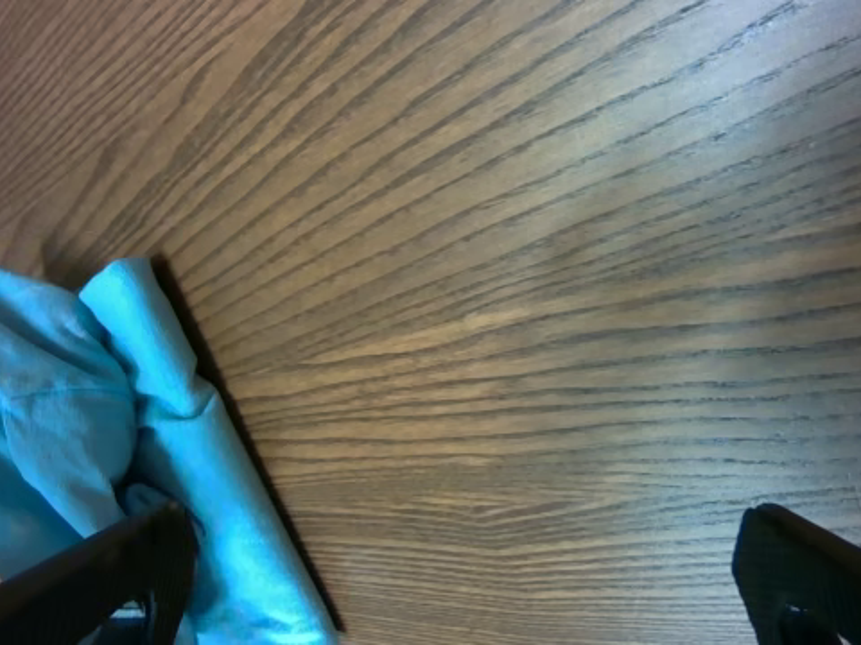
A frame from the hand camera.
(1) Let me know the depth of the cloth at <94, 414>.
Solution: 25.1 cm.
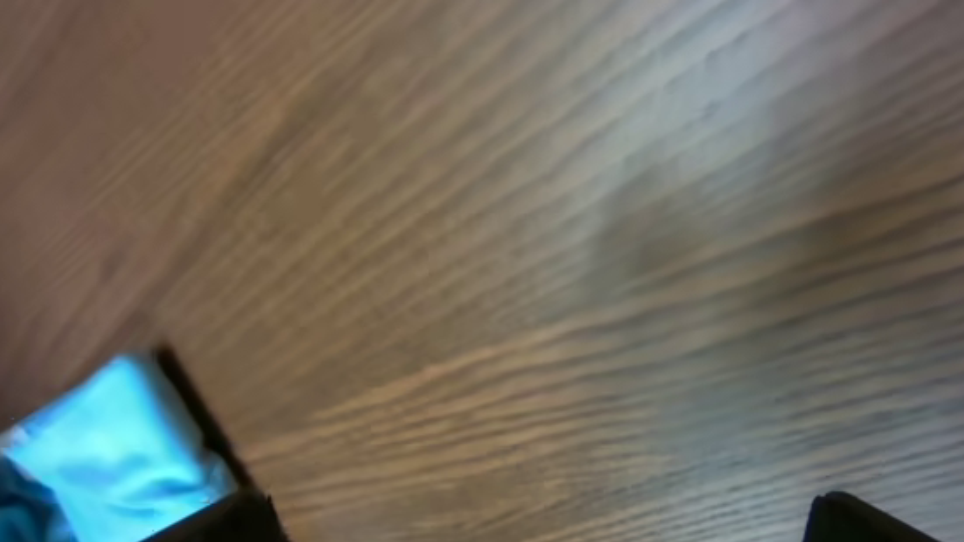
(2) Let me know the depth of the blue fabric at <109, 446>.
Solution: 29.5 cm.
